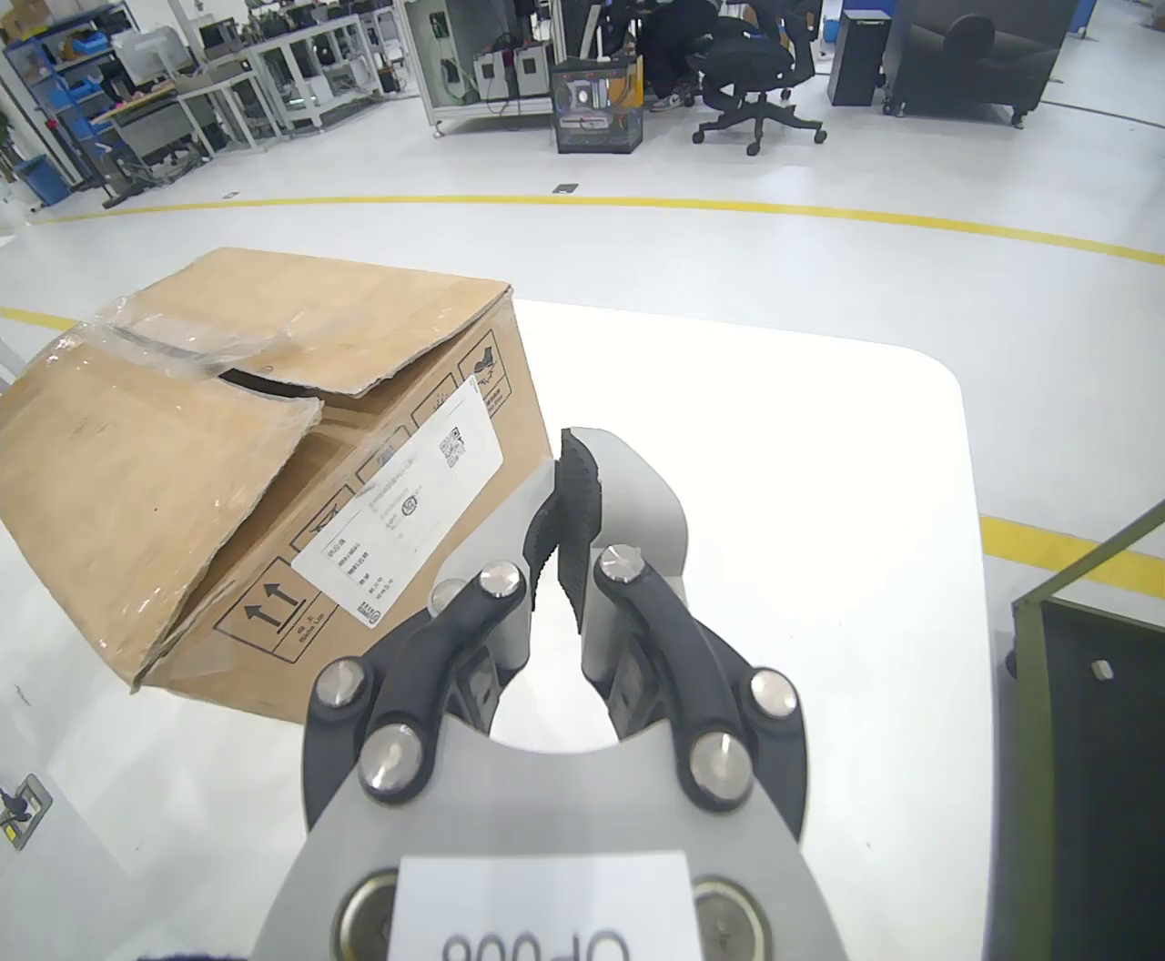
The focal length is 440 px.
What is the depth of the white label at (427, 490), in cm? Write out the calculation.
Real size ≈ 11.9 cm
Endpoints: (330, 596), (491, 422)
Size in pixels = sqrt((491 - 330)^2 + (596 - 422)^2) = 237 px
Distance = focal length * real size / size in pixels = 440 * 11.9 / 237 = 22.1 cm
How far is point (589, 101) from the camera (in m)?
2.32
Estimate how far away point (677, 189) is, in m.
2.04
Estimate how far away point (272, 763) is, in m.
0.27
